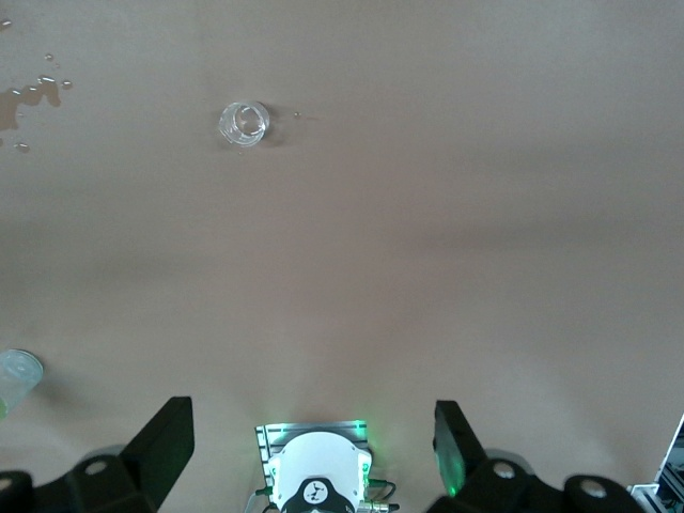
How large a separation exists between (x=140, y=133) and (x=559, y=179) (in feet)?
1.814

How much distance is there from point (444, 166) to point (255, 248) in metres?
0.282

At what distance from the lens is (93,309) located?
625 millimetres

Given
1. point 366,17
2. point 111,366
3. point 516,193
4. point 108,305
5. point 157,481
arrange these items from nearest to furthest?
point 157,481
point 366,17
point 516,193
point 108,305
point 111,366

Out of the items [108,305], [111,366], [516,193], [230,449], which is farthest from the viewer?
[230,449]

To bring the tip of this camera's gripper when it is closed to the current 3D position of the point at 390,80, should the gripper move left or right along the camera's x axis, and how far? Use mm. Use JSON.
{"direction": "right", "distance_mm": 67}

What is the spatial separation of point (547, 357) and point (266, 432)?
505 millimetres

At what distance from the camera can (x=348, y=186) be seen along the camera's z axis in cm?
55.5

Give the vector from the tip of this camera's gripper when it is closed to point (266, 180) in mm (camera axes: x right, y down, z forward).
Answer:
(-92, -163, 384)

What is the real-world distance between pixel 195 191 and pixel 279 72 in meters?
0.191

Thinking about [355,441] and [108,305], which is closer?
[108,305]

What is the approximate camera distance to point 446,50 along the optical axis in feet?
1.602

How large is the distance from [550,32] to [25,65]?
0.620m

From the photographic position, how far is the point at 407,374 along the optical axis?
693mm

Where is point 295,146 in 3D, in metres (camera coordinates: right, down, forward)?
(-0.063, -0.143, 0.531)

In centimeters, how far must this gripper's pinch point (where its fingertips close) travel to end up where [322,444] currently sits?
60.8

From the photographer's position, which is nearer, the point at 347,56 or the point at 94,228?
the point at 347,56

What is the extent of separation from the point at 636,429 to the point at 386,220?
0.639 m

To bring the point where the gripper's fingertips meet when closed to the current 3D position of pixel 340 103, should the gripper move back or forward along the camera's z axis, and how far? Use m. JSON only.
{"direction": "forward", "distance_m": 0.346}

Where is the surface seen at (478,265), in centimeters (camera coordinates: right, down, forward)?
(19.7, 1.1, 61.0)

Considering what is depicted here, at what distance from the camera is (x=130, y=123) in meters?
0.513

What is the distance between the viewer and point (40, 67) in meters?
0.484

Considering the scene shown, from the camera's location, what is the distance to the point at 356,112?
51.5 cm

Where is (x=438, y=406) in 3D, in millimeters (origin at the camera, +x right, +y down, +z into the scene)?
(33, 52, 144)

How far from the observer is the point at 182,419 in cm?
14.1

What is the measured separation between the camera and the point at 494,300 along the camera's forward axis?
0.637 m

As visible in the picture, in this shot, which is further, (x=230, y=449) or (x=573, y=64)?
(x=230, y=449)
